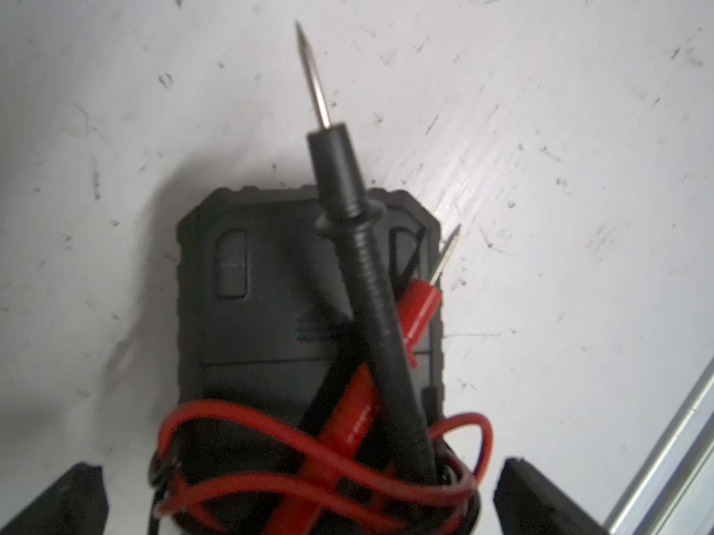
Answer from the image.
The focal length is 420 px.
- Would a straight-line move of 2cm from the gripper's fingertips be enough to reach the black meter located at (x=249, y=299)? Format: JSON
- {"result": false}
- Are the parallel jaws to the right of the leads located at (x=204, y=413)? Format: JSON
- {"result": true}
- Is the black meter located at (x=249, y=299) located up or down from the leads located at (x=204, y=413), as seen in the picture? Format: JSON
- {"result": "up"}
